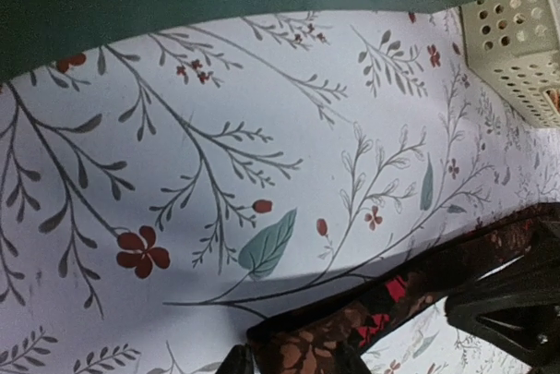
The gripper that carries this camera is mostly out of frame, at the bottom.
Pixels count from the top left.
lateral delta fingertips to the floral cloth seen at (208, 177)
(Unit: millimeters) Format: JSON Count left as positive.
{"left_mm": 31}
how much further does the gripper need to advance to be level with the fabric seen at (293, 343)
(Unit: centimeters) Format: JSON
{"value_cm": 1.4}
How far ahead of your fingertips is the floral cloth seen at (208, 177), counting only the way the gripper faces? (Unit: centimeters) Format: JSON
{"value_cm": 4.1}
